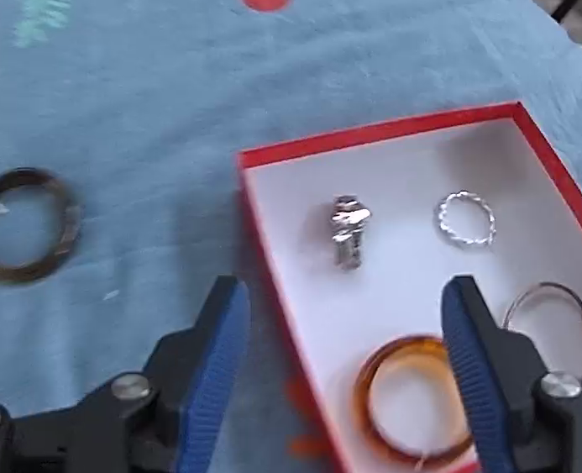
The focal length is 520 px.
I'm wondering how far the surface at (135, 128) is from the red box located at (577, 213). Use centimeters. A rough figure will do. 30
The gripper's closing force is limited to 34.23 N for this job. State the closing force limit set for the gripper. The closing force limit is 34.23 N.
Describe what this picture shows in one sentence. Two dark and blue gripper fingers are over a red-edged white tray holding a few ring-shaped items and a small silver object, on a blue cloth with another dark ring lying to the left.
Distance from camera to the red box located at (577, 213): does it exceed 10 cm? Answer yes or no. Yes
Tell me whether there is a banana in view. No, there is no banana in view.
Could you work out the distance between the surface at (280, 431) and the surface at (336, 241)? Use centimeters. A rough figure will do. 12
Distance, the surface at (475, 158) to the surface at (493, 80)? Use centimeters. A rough figure will do. 9
